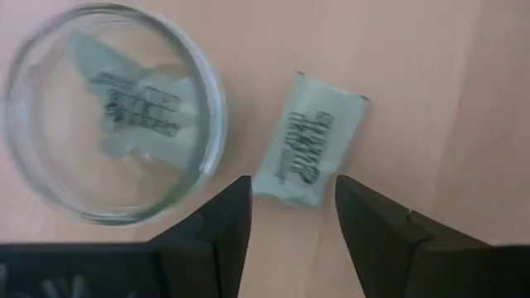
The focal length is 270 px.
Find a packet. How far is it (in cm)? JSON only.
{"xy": [320, 119], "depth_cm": 12.3}
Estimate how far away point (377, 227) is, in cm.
7.4
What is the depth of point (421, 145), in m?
0.119
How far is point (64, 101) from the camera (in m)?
0.139
